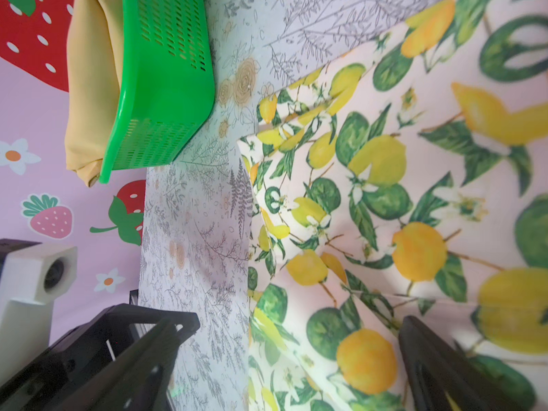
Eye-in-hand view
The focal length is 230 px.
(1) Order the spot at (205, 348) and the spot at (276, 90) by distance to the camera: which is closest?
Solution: spot at (276, 90)
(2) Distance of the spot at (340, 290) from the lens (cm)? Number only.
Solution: 11.3
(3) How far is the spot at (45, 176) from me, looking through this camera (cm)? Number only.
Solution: 49.4
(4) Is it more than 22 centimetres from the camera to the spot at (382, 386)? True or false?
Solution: false
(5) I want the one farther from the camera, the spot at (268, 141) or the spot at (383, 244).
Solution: spot at (268, 141)
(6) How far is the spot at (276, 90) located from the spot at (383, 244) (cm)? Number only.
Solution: 15.4
